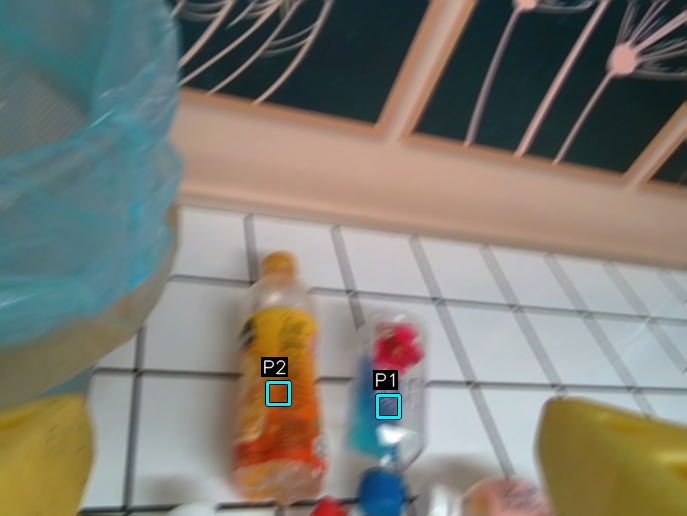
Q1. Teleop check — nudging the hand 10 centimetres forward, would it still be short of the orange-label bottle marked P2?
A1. Yes

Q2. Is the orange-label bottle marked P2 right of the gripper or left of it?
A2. Left

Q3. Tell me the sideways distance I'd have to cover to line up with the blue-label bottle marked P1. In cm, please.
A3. Right: 5.7 centimetres

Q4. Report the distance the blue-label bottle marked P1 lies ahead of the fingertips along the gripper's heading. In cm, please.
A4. 22.6 centimetres

